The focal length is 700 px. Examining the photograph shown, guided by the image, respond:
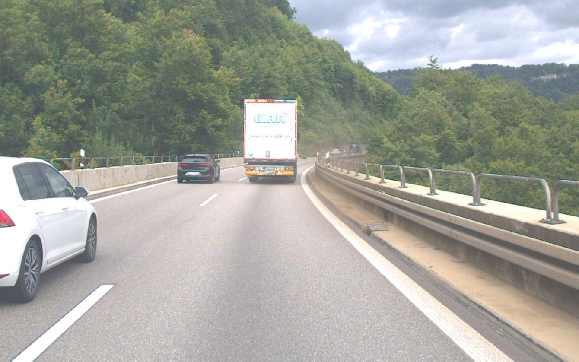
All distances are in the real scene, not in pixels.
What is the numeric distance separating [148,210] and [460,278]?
1167 cm

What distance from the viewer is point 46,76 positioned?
5871 centimetres

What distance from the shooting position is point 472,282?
7879 millimetres

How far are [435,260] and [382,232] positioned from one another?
11.3ft

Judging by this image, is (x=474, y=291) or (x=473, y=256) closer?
(x=474, y=291)

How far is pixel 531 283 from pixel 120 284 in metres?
4.51

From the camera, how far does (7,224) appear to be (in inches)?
246

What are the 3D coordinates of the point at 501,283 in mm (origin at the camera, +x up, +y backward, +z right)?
(-1067, -7787, 2317)

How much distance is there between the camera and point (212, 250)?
36.1 ft

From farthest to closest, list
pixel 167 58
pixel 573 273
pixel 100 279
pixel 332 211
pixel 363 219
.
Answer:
pixel 167 58, pixel 332 211, pixel 363 219, pixel 100 279, pixel 573 273

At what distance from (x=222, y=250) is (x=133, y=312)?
170 inches

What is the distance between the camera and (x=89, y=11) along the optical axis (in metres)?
65.6

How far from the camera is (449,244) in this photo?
10306 mm

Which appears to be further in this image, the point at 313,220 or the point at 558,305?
the point at 313,220

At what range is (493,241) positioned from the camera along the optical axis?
8003 millimetres

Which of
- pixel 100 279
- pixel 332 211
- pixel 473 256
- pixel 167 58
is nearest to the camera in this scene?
pixel 100 279

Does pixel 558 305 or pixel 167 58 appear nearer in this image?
pixel 558 305

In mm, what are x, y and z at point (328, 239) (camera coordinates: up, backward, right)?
(-1002, -12691, 702)

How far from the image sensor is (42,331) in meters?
5.94

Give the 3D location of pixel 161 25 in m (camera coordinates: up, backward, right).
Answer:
(16.29, -75.76, -14.13)

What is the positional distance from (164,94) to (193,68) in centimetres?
690

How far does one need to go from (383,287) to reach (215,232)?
6000mm

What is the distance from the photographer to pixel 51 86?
6242 centimetres
